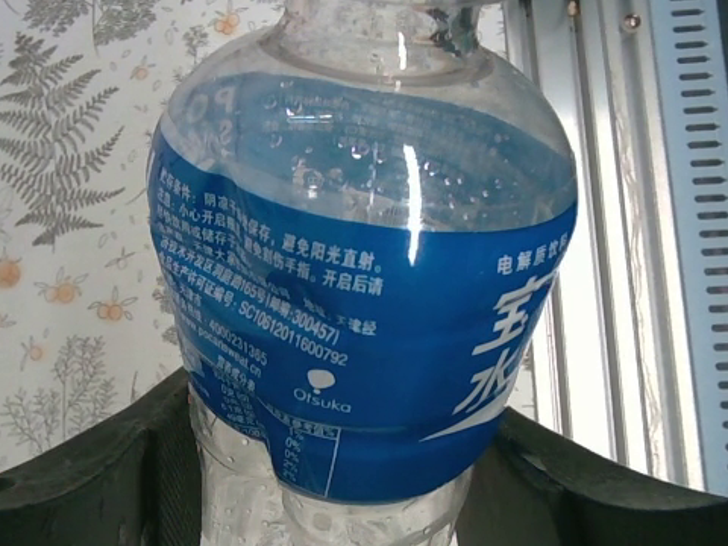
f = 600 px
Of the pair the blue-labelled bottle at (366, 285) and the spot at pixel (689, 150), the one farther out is the spot at pixel (689, 150).
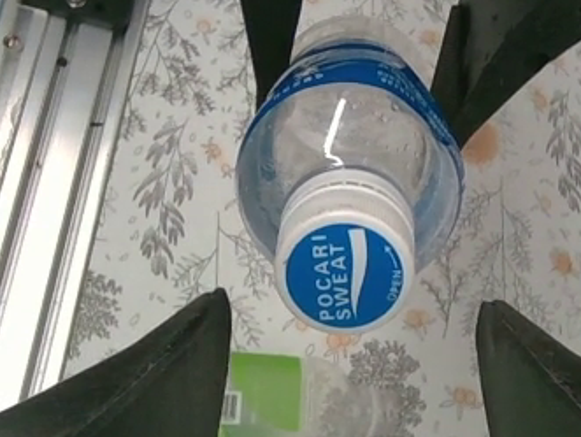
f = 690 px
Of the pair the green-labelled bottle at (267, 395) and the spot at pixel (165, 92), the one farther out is the spot at pixel (165, 92).
